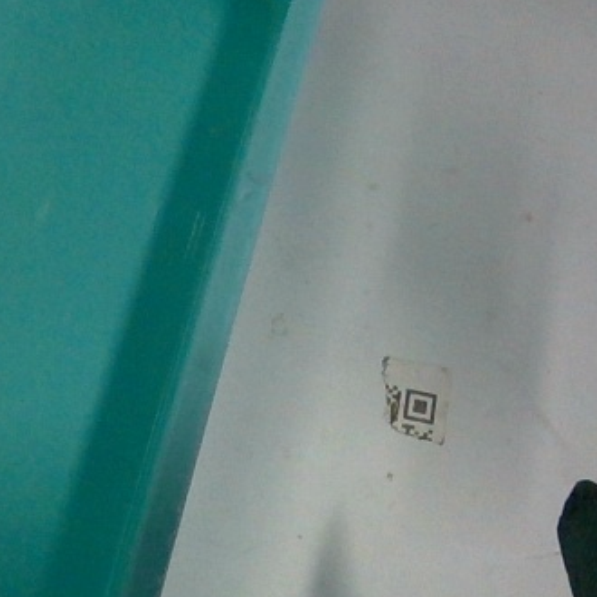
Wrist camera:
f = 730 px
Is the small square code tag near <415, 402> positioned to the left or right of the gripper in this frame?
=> Right.
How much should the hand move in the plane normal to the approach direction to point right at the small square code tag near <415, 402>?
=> Right by 45 mm, down by 37 mm.
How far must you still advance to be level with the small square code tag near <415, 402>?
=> 71 mm.
